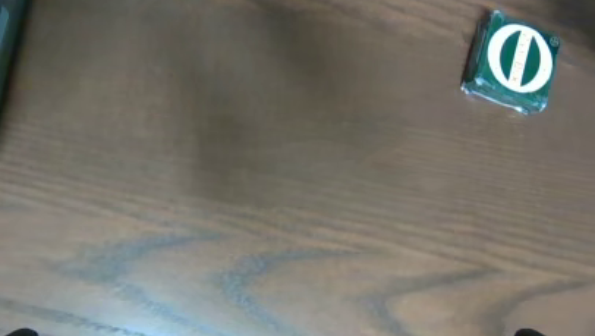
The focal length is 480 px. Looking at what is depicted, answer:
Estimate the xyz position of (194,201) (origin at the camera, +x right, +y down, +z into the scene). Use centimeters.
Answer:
(-7.8, 2.5, 35.2)

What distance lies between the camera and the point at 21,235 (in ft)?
1.074

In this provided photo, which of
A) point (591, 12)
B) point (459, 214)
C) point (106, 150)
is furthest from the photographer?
point (591, 12)

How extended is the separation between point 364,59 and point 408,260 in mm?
164

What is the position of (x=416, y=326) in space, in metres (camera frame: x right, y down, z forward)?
(0.090, 0.121, 0.362)

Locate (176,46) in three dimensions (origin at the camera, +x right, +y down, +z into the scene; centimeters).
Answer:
(-9.5, -9.5, 37.0)

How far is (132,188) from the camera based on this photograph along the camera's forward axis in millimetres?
346

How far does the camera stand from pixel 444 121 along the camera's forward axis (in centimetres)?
39.6

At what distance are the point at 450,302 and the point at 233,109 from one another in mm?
225

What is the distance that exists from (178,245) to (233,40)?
6.52 inches

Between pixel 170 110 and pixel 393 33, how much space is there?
0.631ft

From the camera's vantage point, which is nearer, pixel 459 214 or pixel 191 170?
pixel 191 170

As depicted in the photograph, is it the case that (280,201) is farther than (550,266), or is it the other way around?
(550,266)

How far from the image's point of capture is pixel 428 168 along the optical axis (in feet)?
1.269

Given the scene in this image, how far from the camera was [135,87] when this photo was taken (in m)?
0.359

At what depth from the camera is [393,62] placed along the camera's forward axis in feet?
1.305

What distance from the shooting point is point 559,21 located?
0.430 meters

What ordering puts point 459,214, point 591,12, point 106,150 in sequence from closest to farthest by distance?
point 106,150 < point 459,214 < point 591,12

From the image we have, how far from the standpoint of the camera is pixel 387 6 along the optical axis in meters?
0.406

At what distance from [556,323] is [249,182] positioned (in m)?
0.266

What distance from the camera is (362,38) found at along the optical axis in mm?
397

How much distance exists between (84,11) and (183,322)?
0.815 feet
